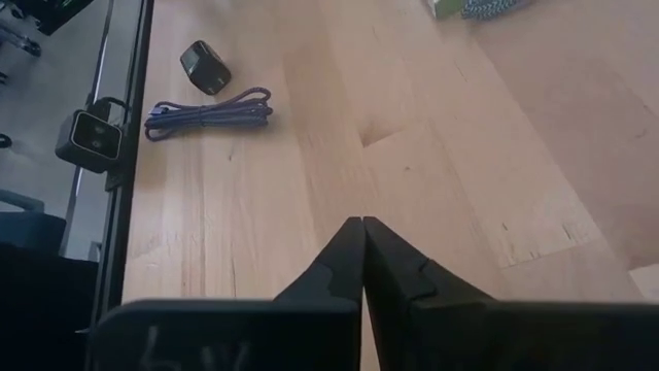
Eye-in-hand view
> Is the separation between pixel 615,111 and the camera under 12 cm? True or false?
false
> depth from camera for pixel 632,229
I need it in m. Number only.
0.148
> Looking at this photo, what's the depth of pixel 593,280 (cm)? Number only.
14.6
